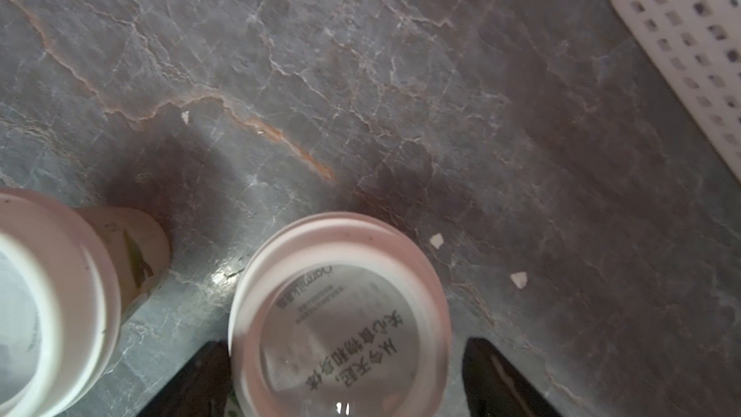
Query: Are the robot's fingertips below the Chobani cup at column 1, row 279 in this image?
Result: Yes.
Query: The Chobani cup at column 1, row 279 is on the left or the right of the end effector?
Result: Left, I think.
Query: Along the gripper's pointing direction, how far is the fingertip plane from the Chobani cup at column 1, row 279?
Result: 1.7 centimetres in the pointing direction.
